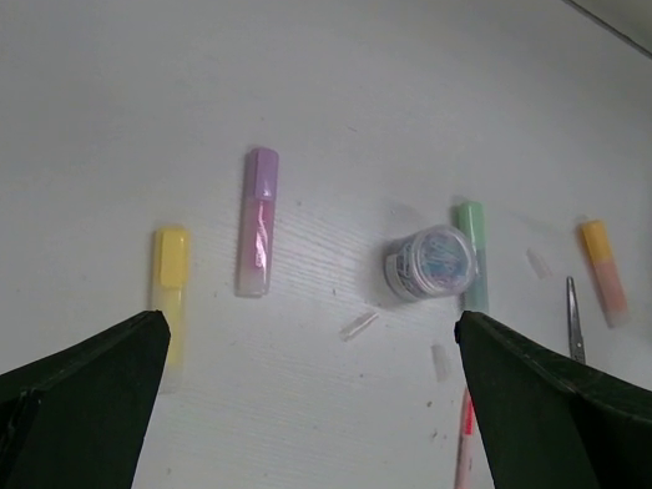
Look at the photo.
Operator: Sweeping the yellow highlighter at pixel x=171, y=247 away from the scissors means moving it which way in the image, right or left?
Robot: Left
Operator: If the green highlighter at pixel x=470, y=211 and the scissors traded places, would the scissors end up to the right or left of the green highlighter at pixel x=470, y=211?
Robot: Left
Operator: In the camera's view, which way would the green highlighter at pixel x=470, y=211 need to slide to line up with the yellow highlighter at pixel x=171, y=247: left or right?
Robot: Left
